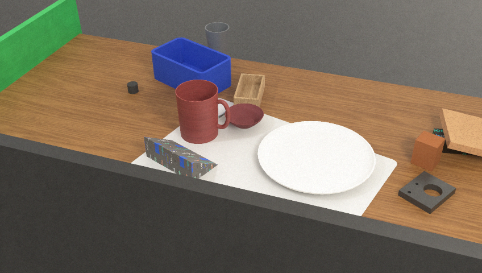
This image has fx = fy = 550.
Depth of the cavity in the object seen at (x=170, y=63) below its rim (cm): 7
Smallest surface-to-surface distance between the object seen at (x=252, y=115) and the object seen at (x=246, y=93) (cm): 1
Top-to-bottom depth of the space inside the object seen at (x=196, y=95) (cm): 11
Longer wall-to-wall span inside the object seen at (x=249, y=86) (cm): 11
